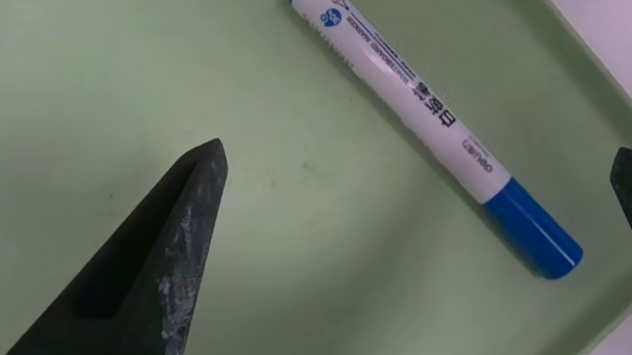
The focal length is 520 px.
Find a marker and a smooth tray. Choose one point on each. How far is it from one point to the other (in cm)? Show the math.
Marker: pixel (551, 252), depth ≈ 18.5 cm
Smooth tray: pixel (89, 39), depth ≈ 18.8 cm
Offset in the image plane ≈ 18.4 cm
Depth offset = 18.8 − 18.5 = 0.3 cm
Total distance = √(offset in the image plane² + depth offset²) = √(18.4² + 0.3²) = 18.4 cm
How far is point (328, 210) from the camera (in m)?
0.191
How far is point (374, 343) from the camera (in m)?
0.188
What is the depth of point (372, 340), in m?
0.188
